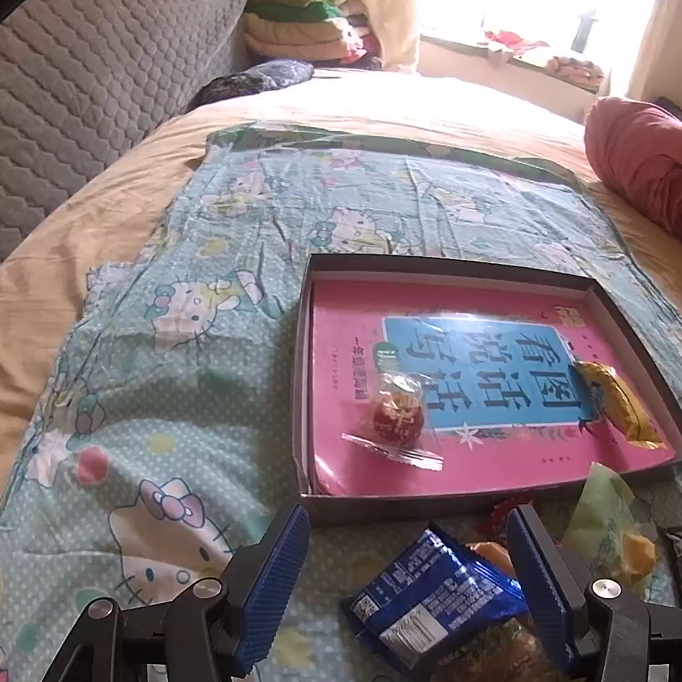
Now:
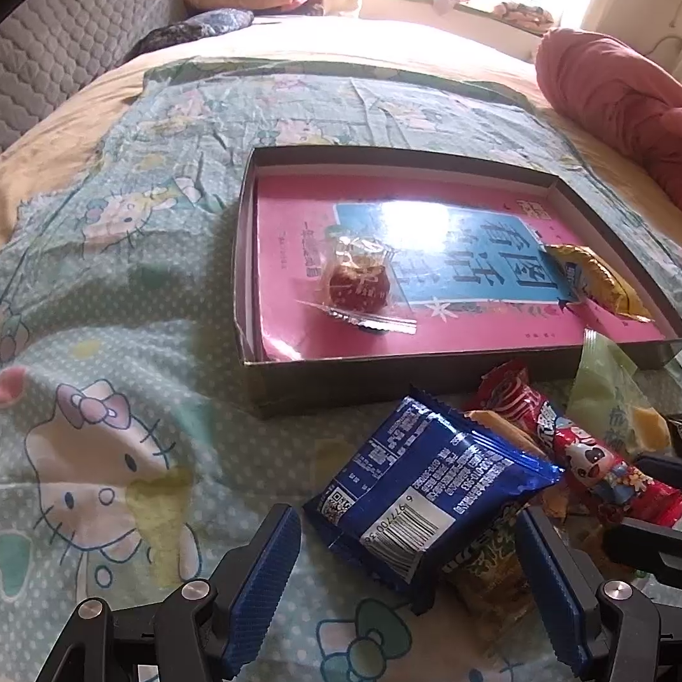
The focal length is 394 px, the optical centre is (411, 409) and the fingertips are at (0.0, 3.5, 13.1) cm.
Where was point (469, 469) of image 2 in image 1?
[465, 596]
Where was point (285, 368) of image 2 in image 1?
[333, 501]
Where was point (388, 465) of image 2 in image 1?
[406, 584]
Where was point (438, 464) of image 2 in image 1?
[442, 589]
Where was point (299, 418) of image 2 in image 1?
[341, 529]
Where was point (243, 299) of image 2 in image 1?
[300, 426]
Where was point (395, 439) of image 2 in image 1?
[414, 564]
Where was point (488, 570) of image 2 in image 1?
[474, 666]
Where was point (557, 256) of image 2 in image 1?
[584, 374]
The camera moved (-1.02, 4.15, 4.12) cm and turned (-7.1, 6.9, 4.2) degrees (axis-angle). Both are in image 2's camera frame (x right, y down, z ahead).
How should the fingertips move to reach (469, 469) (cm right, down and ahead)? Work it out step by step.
Match in image 1: (465, 596)
Lens distortion: too large to triangulate
Estimated depth ≈ 13.0 cm
Right of the camera = (x − centre x) × depth ÷ focal length = (469 − 411) × 13.0 ÷ 394 = 1.9 cm
Down from the camera = (y − centre y) × depth ÷ focal length = (469 − 409) × 13.0 ÷ 394 = 2.0 cm
Offset = (right, down, depth) − fingertips = (1.9, 2.0, 13.0) − (0.0, 3.5, 13.1) = (1.9, -1.5, -0.1) cm
Between the fingers? maybe
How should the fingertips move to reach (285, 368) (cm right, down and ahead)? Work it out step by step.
Match in image 1: (333, 501)
Lens distortion: small
With the camera's turn undone = (333, 501) rotated by (7.1, -6.9, -4.2) degrees = (290, 460)
Disparity in y = 460 − 368 = 92 px
Pixels from centre = 460 − 409 = 51 px
Depth = (focal length × move down − pixels from centre × move ahead) ÷ disparity = (394 × 4.15 − 51 × 4.12) ÷ 92 = (1635.1 − 210.12) ÷ 92 = 1424.98 ÷ 92 = 15.5 cm
Right of the camera ≈ -5.1 cm
Down from the camera ≈ -1.7 cm
Offset = (right, down, depth) − fingertips = (-5.1, -1.7, 15.5) − (0.0, 3.5, 13.1) = (-5.1, -5.2, 2.4) cm
Between the fingers? no
